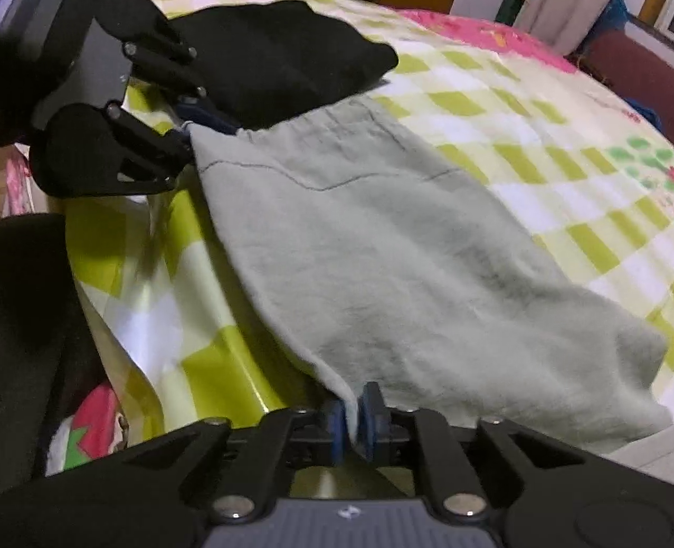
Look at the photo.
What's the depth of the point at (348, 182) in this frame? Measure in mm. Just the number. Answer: 228
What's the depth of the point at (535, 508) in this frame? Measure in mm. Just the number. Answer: 49
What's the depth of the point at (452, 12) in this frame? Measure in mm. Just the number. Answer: 1788
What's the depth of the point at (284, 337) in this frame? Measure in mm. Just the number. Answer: 147
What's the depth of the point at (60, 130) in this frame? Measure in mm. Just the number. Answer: 133
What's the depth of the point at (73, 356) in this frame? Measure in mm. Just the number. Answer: 148
